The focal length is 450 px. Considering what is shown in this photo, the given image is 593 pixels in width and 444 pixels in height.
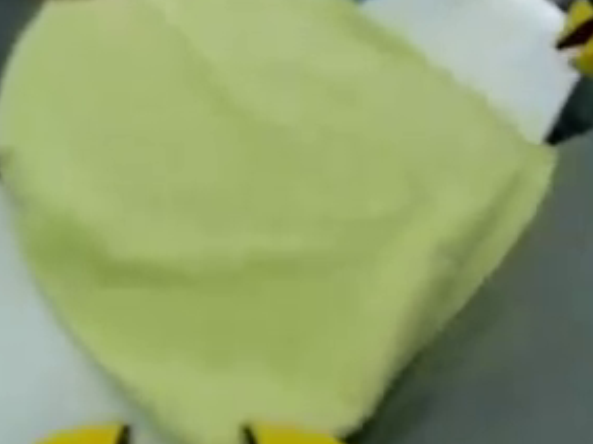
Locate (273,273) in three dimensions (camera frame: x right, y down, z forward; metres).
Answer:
(-0.011, 0.025, 0.216)

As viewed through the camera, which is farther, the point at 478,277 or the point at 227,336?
the point at 478,277

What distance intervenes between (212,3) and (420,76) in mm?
183

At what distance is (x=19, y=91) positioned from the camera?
0.766ft

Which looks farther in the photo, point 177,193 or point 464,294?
point 464,294

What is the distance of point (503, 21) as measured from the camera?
513mm

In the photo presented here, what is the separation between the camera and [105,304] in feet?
0.61

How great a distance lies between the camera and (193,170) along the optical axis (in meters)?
0.24

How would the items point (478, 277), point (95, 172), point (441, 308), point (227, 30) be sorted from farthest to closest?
1. point (227, 30)
2. point (478, 277)
3. point (441, 308)
4. point (95, 172)

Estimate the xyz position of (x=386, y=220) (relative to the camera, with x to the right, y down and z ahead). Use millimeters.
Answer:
(53, -1, 258)

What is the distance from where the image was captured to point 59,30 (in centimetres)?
27.6

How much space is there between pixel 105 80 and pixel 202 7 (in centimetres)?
12.0

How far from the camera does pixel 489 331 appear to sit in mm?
250

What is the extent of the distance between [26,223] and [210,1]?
0.24m

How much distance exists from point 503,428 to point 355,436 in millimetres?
95

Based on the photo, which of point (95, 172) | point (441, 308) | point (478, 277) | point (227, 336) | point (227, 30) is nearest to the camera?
point (227, 336)

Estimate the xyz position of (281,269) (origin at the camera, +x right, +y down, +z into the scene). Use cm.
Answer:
(-0.7, 2.3, 21.9)

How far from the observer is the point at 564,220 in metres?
0.32

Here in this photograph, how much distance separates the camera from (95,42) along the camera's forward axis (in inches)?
10.88

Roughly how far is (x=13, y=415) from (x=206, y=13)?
0.31m

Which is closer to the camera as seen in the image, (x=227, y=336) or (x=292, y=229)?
(x=227, y=336)

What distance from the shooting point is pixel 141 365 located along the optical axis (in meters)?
0.18

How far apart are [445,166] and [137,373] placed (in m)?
0.24
